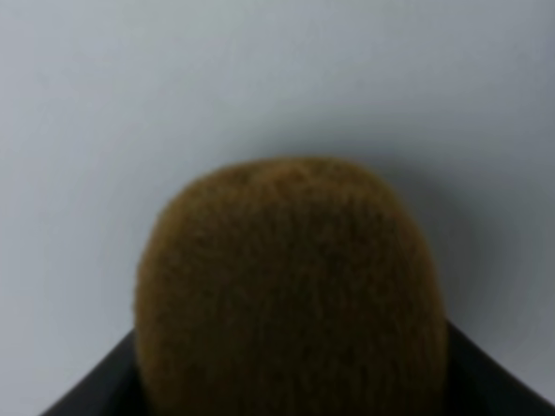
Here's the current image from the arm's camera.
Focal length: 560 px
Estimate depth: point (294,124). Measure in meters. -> approximately 0.118 meters
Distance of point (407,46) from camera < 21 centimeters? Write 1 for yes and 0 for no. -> 1
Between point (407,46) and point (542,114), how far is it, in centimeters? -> approximately 3.0 centimeters
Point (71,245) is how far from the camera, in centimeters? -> approximately 13.2 centimeters
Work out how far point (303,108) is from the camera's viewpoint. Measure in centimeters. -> approximately 11.7 centimeters
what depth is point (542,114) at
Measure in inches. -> approximately 4.4 inches
